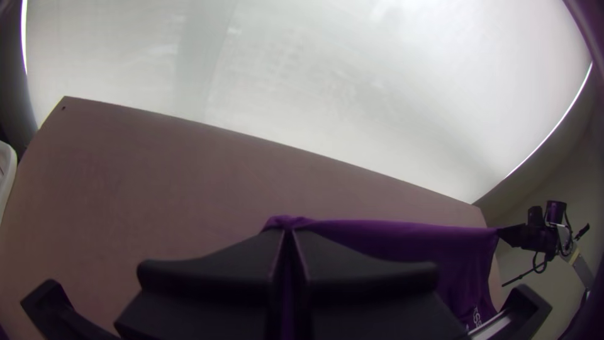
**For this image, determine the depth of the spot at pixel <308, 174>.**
~11.7 inches.

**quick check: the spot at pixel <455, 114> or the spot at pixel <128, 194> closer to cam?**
The spot at pixel <128, 194>.

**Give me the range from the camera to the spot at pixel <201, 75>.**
~12.8 inches.

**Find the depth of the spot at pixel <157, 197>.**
~7.5 inches.

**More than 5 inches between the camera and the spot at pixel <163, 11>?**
Yes.

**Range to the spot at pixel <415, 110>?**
~15.7 inches.

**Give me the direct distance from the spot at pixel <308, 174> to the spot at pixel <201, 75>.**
~9.7 inches.

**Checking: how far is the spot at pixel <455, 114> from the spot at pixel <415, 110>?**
~5.3 inches.

